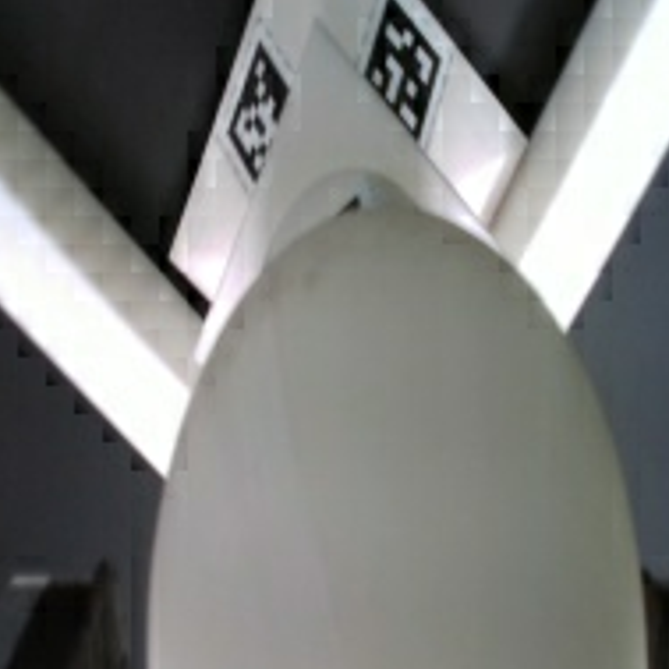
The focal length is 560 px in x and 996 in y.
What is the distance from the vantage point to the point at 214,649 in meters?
0.06

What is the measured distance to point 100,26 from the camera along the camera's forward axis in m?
0.18

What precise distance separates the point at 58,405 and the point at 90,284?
0.185 ft

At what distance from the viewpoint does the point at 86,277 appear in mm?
169

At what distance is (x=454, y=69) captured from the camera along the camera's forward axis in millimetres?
175

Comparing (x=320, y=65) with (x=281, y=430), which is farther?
(x=320, y=65)

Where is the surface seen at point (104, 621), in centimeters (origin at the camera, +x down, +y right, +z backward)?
(2.3, -3.3, -8.0)

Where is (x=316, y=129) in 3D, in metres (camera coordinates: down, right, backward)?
(-0.026, -0.004, -0.126)

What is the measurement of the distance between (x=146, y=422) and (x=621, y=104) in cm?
15.1

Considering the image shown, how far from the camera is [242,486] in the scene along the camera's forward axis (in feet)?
0.20

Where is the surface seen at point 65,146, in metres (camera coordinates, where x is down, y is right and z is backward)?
(-0.036, -0.091, -0.189)

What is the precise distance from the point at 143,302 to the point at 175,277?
0.71 inches

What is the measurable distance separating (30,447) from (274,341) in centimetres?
18.8

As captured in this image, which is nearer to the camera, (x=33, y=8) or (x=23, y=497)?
(x=33, y=8)

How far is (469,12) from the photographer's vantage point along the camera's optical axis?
0.18 m

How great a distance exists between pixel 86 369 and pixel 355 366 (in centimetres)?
13.7

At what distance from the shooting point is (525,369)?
65mm

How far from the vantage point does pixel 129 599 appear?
231mm

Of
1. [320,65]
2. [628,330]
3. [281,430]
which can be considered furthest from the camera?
[628,330]

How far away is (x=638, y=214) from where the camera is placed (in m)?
0.20

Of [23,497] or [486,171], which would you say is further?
[23,497]

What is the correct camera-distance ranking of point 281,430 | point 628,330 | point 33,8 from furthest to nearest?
point 628,330 → point 33,8 → point 281,430
